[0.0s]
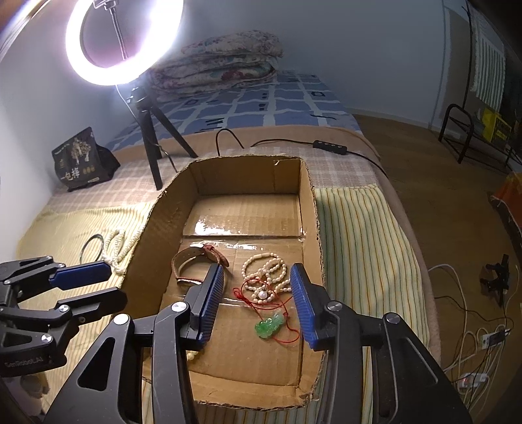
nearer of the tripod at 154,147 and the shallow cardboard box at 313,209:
shallow cardboard box
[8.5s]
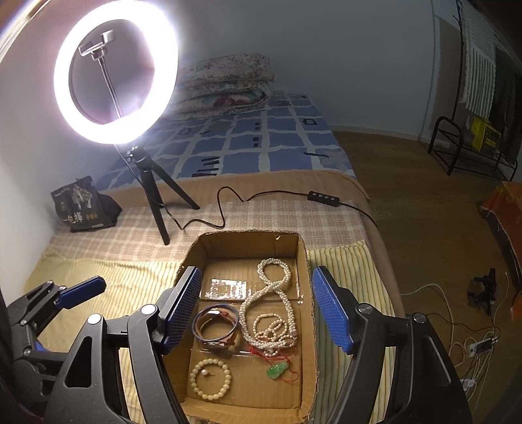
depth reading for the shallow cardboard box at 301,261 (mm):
276
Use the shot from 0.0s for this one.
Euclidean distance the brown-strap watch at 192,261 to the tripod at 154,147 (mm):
242
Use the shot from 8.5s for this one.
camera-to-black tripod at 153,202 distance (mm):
354
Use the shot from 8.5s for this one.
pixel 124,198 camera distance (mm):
515
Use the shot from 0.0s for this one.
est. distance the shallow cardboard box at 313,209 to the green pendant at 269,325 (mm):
117
